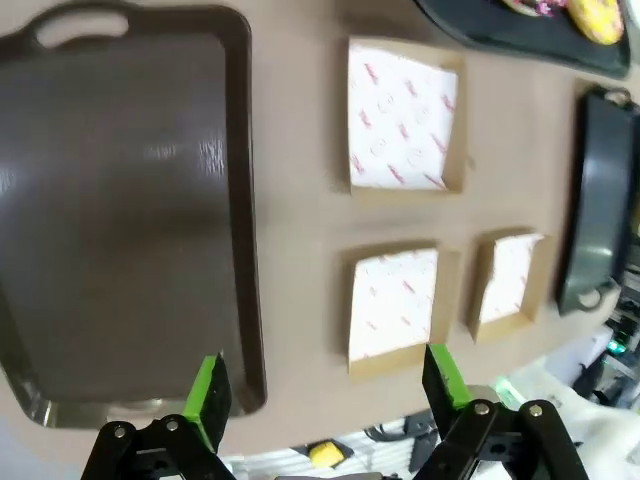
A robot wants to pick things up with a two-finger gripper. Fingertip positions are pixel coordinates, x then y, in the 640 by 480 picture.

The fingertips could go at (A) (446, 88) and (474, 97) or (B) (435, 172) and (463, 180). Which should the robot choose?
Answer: A

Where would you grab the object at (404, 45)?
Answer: [[448, 97], [470, 102]]

